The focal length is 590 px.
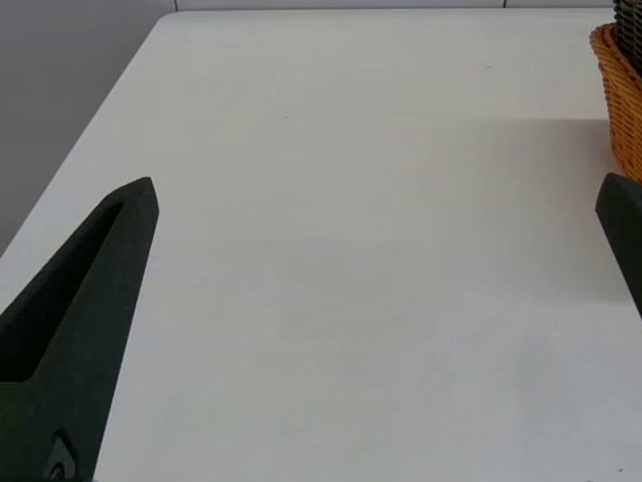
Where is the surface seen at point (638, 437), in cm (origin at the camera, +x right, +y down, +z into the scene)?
(16.1, 10.0, 29.4)

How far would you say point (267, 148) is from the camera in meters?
0.489

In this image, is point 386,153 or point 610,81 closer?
point 610,81

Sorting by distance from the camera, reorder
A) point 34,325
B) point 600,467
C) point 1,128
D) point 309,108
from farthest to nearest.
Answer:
1. point 1,128
2. point 309,108
3. point 600,467
4. point 34,325

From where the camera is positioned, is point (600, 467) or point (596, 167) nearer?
point (600, 467)

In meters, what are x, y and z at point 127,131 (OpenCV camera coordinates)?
(-0.168, -0.095, 0.513)

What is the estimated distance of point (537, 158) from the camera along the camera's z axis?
0.469 metres

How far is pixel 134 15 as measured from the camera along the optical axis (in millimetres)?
698

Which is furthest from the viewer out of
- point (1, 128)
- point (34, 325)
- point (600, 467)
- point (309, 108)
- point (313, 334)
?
point (1, 128)

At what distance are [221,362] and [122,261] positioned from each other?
247 millimetres

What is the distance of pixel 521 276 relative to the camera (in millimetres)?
377

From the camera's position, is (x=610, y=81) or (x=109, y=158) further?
(x=109, y=158)

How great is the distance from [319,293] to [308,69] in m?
0.297

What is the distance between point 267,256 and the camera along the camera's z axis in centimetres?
39.7

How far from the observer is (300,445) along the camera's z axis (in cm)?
29.8

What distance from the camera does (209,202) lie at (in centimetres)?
43.9

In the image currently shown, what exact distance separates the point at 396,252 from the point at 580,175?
0.173 metres

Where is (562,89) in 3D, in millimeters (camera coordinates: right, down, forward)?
(231, -145, 548)

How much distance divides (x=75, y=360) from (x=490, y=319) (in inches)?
12.01

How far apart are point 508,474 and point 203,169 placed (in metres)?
0.312

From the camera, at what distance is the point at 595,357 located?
329 mm

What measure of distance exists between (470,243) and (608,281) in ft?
0.298

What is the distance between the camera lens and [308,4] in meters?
0.691
